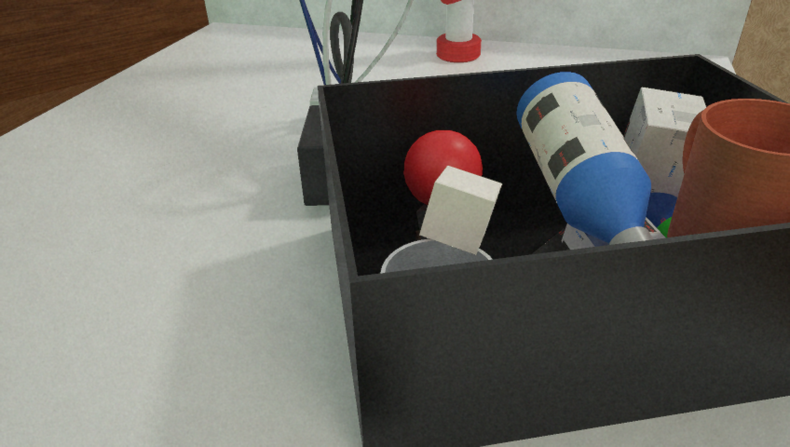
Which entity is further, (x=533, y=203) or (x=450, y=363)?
(x=533, y=203)

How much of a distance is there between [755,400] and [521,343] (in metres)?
0.225

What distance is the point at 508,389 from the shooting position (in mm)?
404

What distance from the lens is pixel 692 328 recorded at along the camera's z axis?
401 mm

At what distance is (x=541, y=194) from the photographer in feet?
2.246

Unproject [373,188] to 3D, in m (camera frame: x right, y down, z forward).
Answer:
(-0.024, -0.038, 0.642)

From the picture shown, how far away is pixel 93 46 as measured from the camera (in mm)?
2932

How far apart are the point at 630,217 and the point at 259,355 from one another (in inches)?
12.70

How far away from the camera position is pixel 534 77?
602 mm

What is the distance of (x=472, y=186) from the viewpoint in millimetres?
439

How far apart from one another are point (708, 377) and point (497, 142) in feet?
1.010

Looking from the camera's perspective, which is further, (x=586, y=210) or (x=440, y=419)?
(x=586, y=210)

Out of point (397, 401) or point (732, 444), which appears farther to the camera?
point (732, 444)

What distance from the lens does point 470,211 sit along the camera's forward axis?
1.411ft

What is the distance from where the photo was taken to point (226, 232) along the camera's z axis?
0.670 meters

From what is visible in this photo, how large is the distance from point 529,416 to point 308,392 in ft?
0.574

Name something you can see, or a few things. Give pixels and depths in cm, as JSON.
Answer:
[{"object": "cube", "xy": [459, 209], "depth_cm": 43.2}]

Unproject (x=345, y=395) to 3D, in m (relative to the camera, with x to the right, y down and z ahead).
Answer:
(-0.040, 0.138, 0.477)
